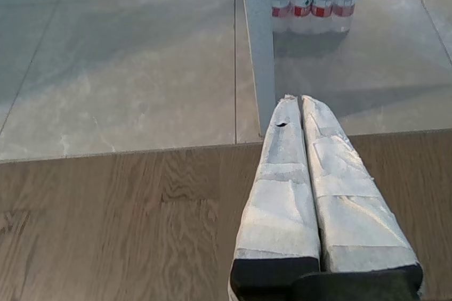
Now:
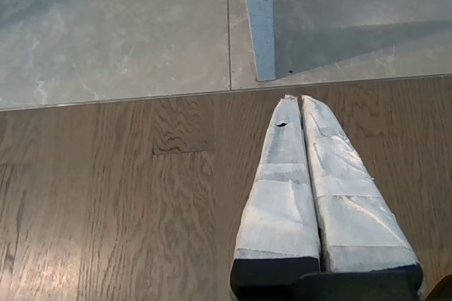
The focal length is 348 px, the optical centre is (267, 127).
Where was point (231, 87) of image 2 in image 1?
[236, 141]
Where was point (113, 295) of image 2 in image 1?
out of view
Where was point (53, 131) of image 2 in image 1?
[70, 179]
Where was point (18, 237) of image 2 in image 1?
[25, 281]
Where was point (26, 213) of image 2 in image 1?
[36, 257]
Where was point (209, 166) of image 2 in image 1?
[214, 213]
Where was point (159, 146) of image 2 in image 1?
[167, 194]
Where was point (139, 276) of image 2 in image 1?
out of view
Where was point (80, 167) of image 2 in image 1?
[92, 213]
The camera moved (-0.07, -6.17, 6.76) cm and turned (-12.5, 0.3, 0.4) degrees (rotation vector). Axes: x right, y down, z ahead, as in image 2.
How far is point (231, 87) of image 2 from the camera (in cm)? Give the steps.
In image 1: (236, 141)
Lens distortion: small
Corrected for the turn = (236, 141) rotated by (12.5, -0.3, -0.4) degrees = (234, 65)
Shift in y = 65 - 87 = -22 px
Pixels from centre = 65 - 127 = -62 px
Depth = (focal length * move down - pixels from centre * move ahead) / shift = (348 * (-6.17) - (-62) * 6.76) / (-22) = (-2147.16 - (-419.12)) / (-22) = -1728.04 / (-22) = 78.5 cm
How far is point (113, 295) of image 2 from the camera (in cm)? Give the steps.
In image 1: out of view, so can't triangulate
Depth ~ 64.5 cm
